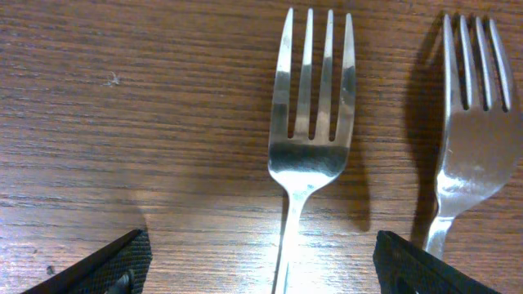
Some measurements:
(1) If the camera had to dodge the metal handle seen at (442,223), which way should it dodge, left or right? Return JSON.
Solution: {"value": "left"}
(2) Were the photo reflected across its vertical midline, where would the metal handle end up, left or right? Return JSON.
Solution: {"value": "left"}
